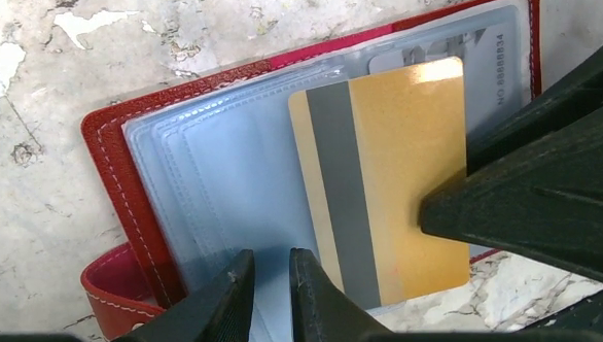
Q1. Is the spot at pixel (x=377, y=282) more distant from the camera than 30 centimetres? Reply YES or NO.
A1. NO

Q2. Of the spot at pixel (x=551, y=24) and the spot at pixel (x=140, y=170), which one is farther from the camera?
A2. the spot at pixel (x=551, y=24)

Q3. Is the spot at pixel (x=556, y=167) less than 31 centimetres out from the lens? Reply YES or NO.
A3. YES

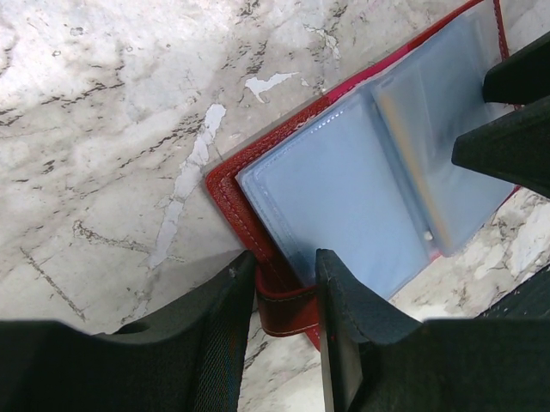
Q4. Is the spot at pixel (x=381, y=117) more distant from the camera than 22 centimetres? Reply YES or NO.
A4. NO

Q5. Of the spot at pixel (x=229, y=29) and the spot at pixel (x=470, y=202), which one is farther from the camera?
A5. the spot at pixel (x=470, y=202)

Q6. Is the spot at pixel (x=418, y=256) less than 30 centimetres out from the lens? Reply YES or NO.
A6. YES

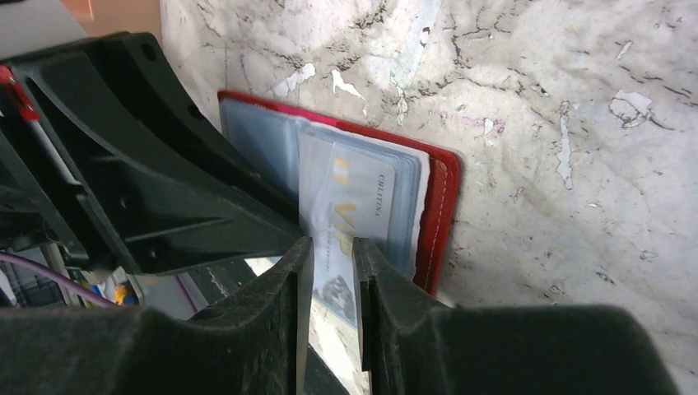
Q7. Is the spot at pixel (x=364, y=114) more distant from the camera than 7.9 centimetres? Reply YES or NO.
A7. YES

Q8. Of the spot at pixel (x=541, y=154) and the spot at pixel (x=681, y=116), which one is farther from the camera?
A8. the spot at pixel (x=541, y=154)

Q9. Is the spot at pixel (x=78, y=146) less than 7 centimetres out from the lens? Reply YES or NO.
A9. NO

